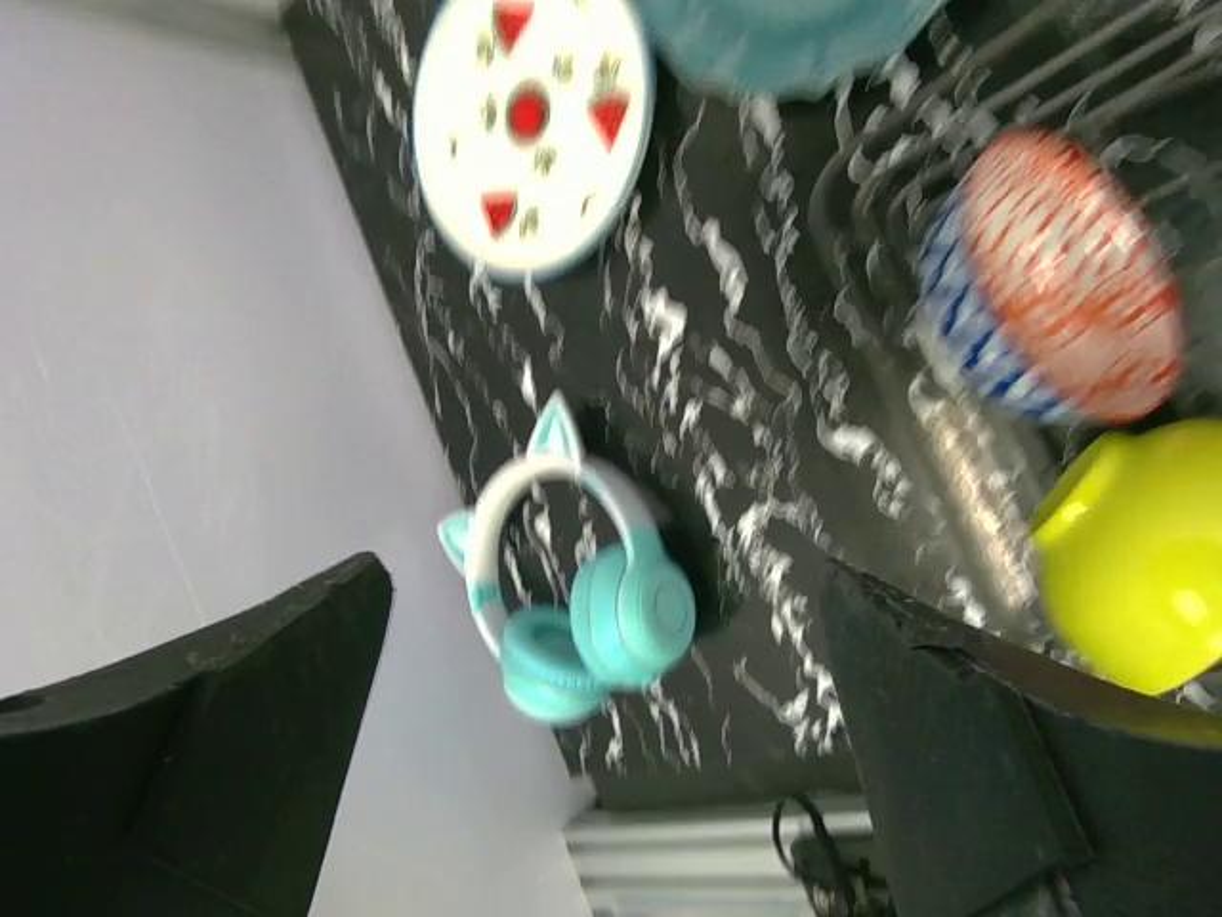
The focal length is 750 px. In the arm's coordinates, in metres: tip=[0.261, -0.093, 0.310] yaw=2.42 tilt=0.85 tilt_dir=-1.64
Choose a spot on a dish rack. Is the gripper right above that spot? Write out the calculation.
Dish rack: at (1117, 75)
Going straight down, the gripper lands at: (931, 400)
Offset right in the image ≈ 0.063 m
Offset up in the image ≈ 0.150 m
Image right, in the arm's axes = (cos(yaw), sin(yaw)) = (cos(2.42), sin(2.42)) = (-0.751, 0.661)
Image up, in the arm's axes = (-sin(yaw), cos(yaw)) = (-0.661, -0.751)
Move = offset right × image right + offset up × image up = 0.063 × (-0.751, 0.661) + 0.150 × (-0.661, -0.751) = (-0.146, -0.071) m
Goal = tip + move = (0.261, -0.093) + (-0.146, -0.071) = (0.115, -0.164) m
Distance to move = √((-0.146)² + (-0.071)²) = 0.162 m
Lined up (within 0.02 m)? 0.162 ≥ 0.02, so no
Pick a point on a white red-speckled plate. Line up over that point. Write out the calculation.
White red-speckled plate: at (531, 109)
Going straight down, the gripper lands at: (931, 400)
Offset right in the image ≈ -0.270 m
Offset up in the image ≈ 0.172 m
Image right, in the arm's axes = (cos(yaw), sin(yaw)) = (cos(2.42), sin(2.42)) = (-0.751, 0.661)
Image up, in the arm's axes = (-sin(yaw), cos(yaw)) = (-0.661, -0.751)
Move = offset right × image right + offset up × image up = -0.270 × (-0.751, 0.661) + 0.172 × (-0.661, -0.751) = (0.089, -0.308) m
Goal = tip + move = (0.261, -0.093) + (0.089, -0.308) = (0.350, -0.401) m
Distance to move = √(0.089² + (-0.308)²) = 0.321 m
Lined up already (within 0.02 m)? 0.321 ≥ 0.02, so no
